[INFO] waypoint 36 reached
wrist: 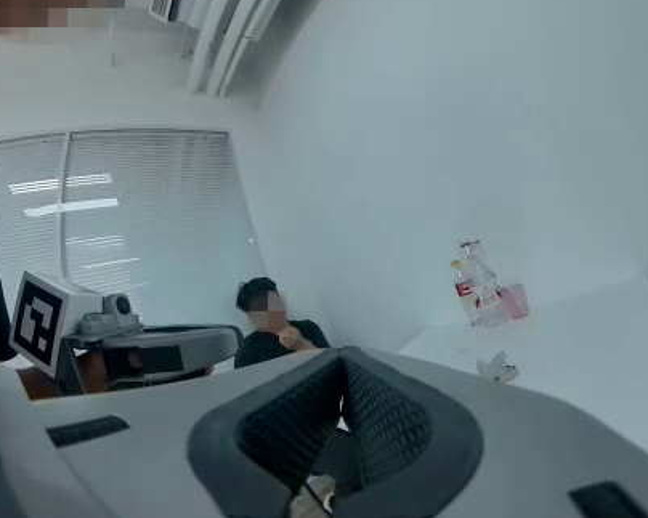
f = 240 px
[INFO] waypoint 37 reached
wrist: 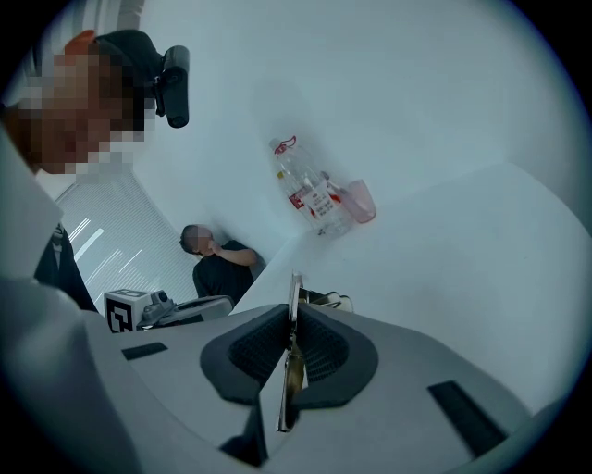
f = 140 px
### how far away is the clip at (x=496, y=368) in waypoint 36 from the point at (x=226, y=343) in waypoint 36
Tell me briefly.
Approximately 0.515 metres.

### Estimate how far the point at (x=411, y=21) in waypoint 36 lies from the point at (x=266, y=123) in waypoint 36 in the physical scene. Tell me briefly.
Straight line: 1.271 metres.

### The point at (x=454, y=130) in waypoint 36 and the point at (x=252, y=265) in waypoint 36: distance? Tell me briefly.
My estimate is 1.283 metres.

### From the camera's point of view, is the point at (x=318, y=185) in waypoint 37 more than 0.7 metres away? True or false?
False

